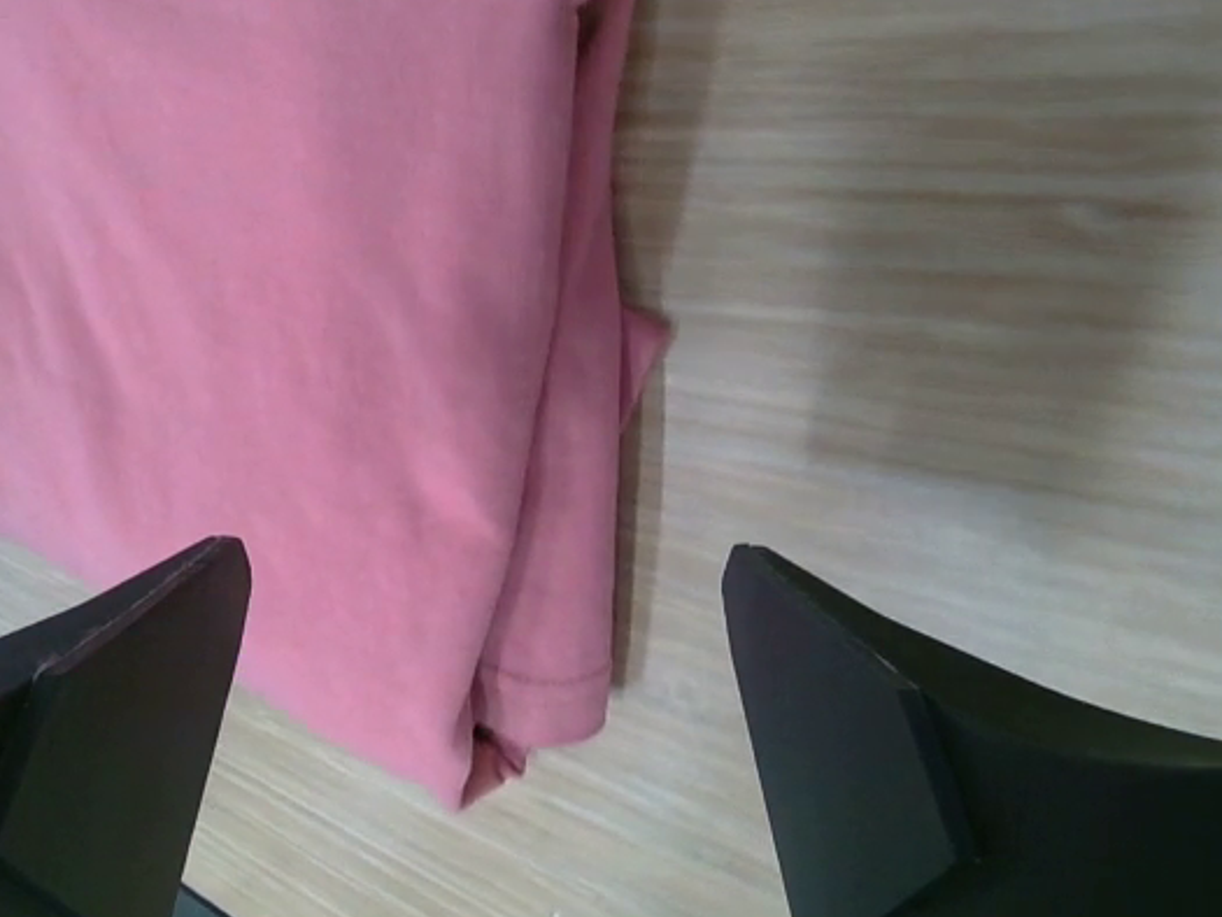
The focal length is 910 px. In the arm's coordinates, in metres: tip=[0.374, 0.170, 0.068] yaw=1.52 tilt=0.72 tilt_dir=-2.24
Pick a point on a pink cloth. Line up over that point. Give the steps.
Pink cloth: at (222, 187)
Going straight down, the gripper lands at: (607, 460)
Offset right in the picture ≈ -0.086 m
Offset up in the picture ≈ 0.045 m
Picture right, in the arm's axes = (cos(yaw), sin(yaw)) = (cos(1.52), sin(1.52)) = (0.051, 0.999)
Picture up, in the arm's axes = (-sin(yaw), cos(yaw)) = (-0.999, 0.051)
Move = offset right · picture right + offset up · picture up = -0.086 · (0.051, 0.999) + 0.045 · (-0.999, 0.051) = (-0.049, -0.084) m
Target = tip + move = (0.374, 0.170) + (-0.049, -0.084) = (0.325, 0.086) m
Distance to move = √((-0.049)² + (-0.084)²) = 0.097 m
Already lined up (within 0.02 m)? 0.097 ≥ 0.02, so no
